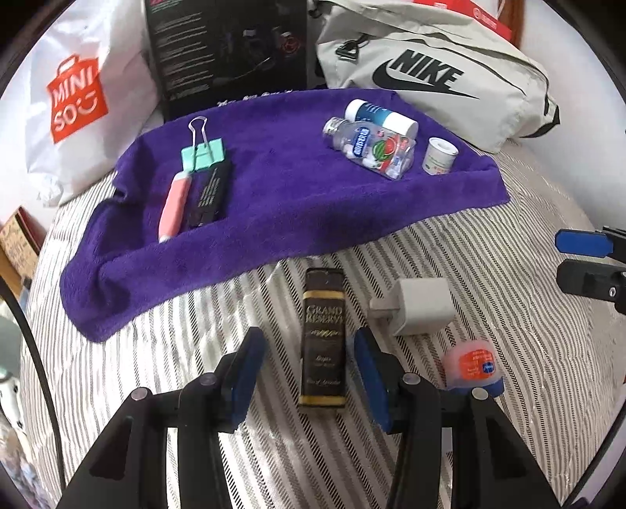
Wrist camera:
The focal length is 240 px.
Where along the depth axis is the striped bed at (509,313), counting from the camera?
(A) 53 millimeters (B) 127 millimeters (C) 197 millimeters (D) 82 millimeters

B

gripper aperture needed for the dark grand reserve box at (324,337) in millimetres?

22 millimeters

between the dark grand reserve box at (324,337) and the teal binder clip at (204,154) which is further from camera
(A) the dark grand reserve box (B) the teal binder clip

B

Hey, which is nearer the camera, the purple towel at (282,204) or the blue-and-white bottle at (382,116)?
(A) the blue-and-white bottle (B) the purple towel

B

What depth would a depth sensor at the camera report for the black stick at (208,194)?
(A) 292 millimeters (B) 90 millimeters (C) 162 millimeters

C

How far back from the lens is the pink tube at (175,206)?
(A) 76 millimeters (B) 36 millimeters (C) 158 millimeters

C

